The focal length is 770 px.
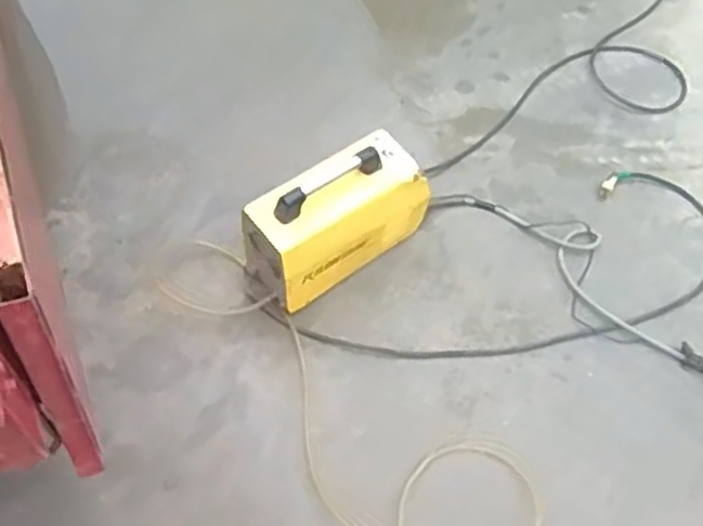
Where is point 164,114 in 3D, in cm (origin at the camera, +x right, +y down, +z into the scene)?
(-48.9, -38.8, 199.7)

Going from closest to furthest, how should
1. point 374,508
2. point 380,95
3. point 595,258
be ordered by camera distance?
point 374,508, point 595,258, point 380,95

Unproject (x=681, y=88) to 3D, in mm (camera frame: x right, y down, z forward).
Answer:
(918, -486, 2161)

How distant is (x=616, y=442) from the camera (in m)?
1.60

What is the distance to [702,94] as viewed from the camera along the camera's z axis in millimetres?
2159

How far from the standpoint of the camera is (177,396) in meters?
1.60

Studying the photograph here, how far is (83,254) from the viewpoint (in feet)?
5.87

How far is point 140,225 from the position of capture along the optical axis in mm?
1844

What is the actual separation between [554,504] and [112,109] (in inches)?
56.58

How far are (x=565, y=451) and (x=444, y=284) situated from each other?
17.62 inches

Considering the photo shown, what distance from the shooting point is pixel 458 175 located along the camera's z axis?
6.398 ft

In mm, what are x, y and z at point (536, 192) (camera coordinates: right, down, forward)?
(465, -178, 1938)

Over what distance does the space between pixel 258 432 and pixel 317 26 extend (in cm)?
115.4

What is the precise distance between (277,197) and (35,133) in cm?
73.5

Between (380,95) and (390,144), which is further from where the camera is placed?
(380,95)

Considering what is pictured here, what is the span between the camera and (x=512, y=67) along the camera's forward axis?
7.166 ft

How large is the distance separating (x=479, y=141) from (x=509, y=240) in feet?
1.08

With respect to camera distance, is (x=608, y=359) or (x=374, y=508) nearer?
(x=374, y=508)

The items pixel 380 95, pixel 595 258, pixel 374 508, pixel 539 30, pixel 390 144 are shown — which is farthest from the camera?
pixel 539 30

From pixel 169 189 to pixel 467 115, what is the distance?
0.82 meters

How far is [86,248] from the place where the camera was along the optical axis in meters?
1.80

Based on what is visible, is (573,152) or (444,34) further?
(444,34)

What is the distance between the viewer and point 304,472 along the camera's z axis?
4.787 feet
